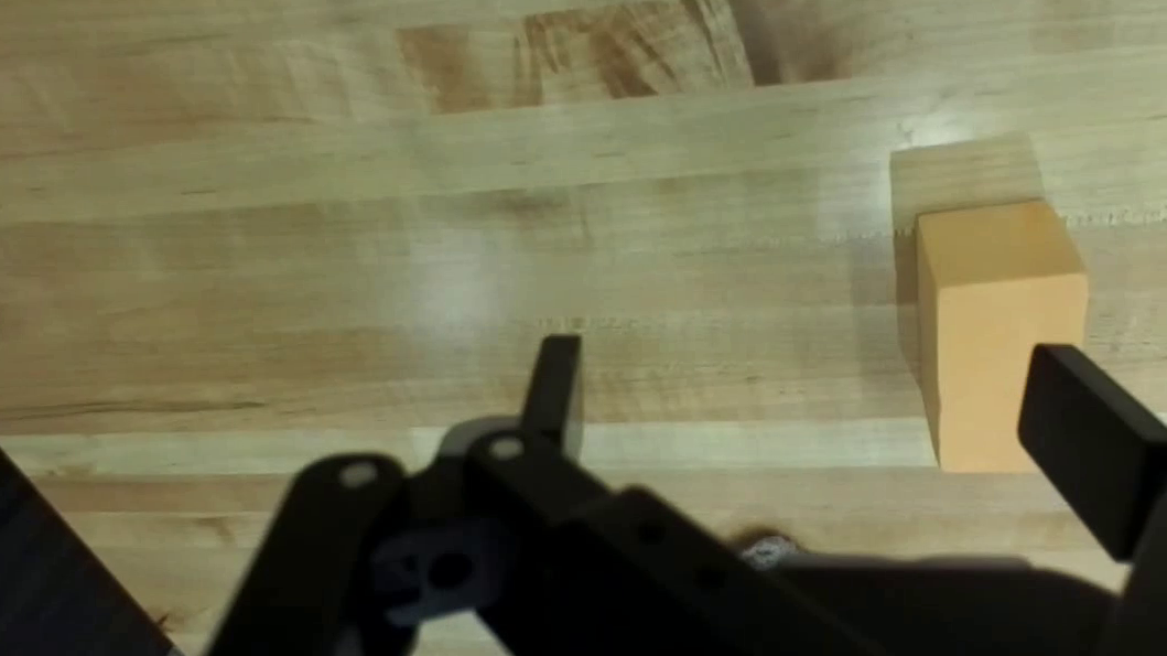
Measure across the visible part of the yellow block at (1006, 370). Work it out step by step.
Actual size ≈ 7.9 cm
Endpoints: (999, 205), (1011, 471)
Size in pixels = √((1011 − 999)² + (471 − 205)²) = 266 px
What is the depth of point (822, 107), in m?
0.22
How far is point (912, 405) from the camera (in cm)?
28.3
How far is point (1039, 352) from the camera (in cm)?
15.5
